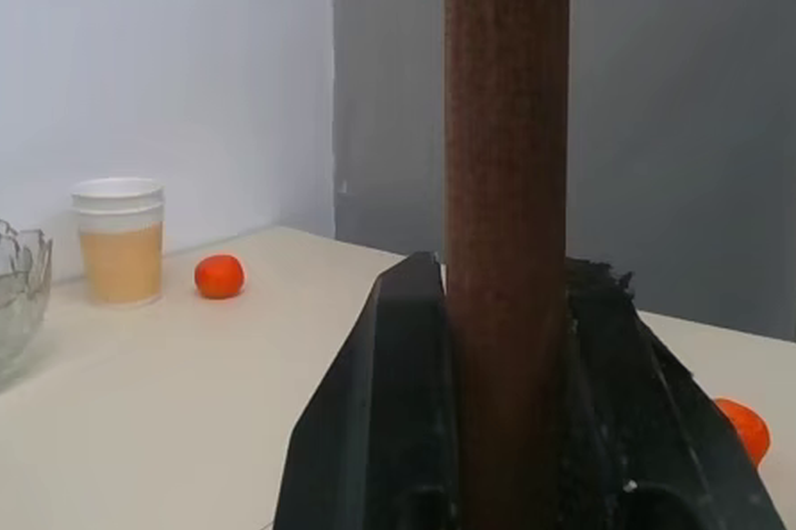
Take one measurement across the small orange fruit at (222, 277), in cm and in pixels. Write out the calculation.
Actual size ~ 4.3 cm
Opposite edges: (195, 277), (243, 277)
Apparent size = 243 - 195 = 48 px
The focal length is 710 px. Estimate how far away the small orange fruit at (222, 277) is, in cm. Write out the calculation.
Depth = focal length * actual size / apparent size = 710 * 4.3 / 48 = 63.6 cm
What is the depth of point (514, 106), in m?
0.066
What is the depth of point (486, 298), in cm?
6.8
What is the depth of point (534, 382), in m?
0.069
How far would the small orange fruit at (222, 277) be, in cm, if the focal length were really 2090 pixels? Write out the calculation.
Depth = focal length * actual size / apparent size = 2090 * 4.3 / 48 = 187.2 cm
